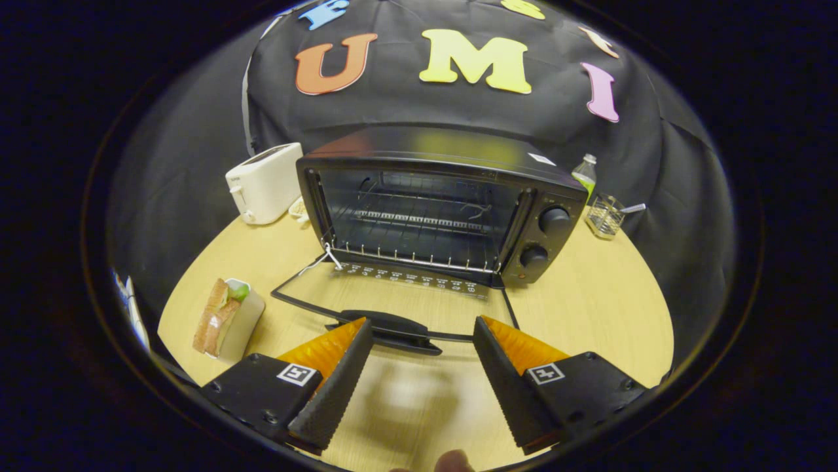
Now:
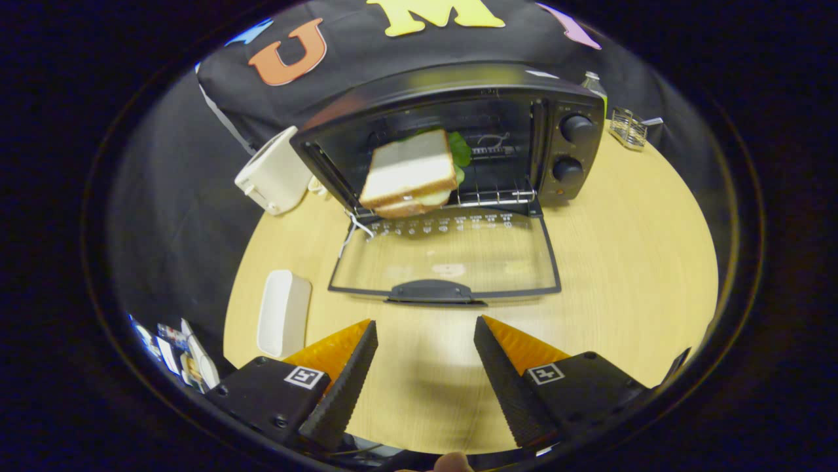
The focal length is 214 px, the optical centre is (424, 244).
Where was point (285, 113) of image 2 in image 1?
[296, 125]
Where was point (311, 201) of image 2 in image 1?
[287, 224]
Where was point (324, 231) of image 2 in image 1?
[291, 258]
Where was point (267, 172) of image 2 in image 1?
[258, 179]
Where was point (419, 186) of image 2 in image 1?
moved
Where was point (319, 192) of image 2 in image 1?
[298, 218]
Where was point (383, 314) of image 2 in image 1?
hidden
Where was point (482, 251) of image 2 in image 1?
[439, 310]
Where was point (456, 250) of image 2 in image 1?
[416, 305]
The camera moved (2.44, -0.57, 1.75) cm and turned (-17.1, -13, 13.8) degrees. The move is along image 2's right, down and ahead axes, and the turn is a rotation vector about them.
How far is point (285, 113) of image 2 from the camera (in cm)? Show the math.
In image 1: (296, 125)
Lens distortion: too large to triangulate
Depth ≈ 44.6 cm
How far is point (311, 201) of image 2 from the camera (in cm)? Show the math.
In image 1: (287, 224)
Lens distortion: too large to triangulate
Depth ≈ 45.5 cm
